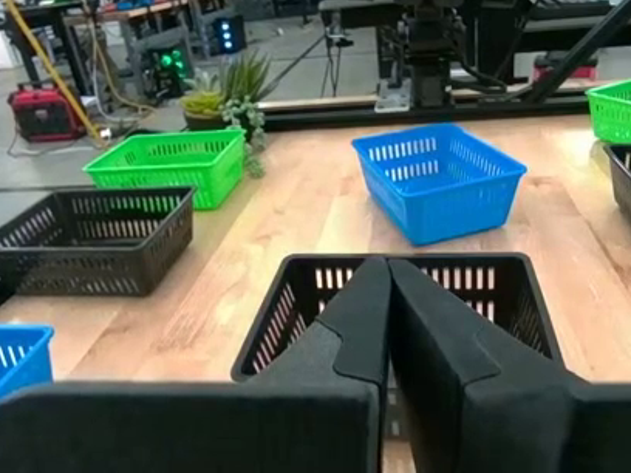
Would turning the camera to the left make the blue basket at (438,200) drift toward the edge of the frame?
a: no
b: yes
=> b
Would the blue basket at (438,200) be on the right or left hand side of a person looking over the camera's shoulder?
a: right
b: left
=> a
